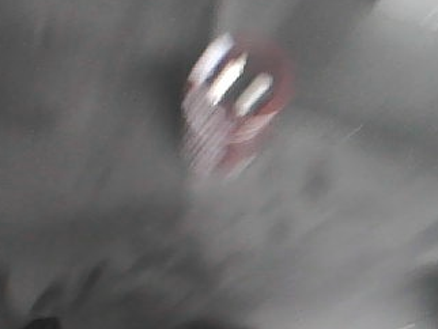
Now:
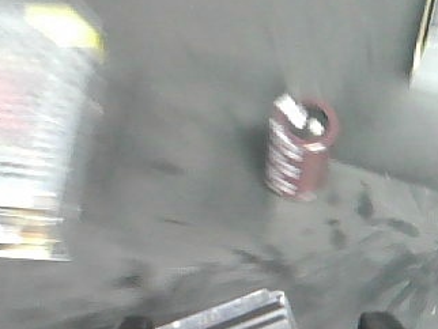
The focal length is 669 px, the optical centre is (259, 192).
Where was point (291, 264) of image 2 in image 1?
[212, 267]
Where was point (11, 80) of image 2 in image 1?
out of view
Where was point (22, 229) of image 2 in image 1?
out of view
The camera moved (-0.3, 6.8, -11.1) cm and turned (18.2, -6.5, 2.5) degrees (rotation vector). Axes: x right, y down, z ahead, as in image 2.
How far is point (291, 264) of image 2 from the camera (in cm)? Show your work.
Same point in image 1: (212, 267)
Lens distortion: small
Corrected for the turn = (212, 267) rotated by (-18.2, 6.5, -2.5) degrees = (296, 499)
Disparity in y = 499 - 264 = 235 px
Pixels from centre = 499 - 192 = 307 px
Depth = (focal length * move down - pixels from centre * move ahead) / disparity = (669 * 6.8 - 307 * (-11.1)) / 235 = (4549.2 - (-3407.7)) / 235 = 7956.9 / 235 = 33.9 cm
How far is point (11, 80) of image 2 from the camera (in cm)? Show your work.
Same point in image 1: out of view, so can't triangulate
Depth: about 34.5 cm
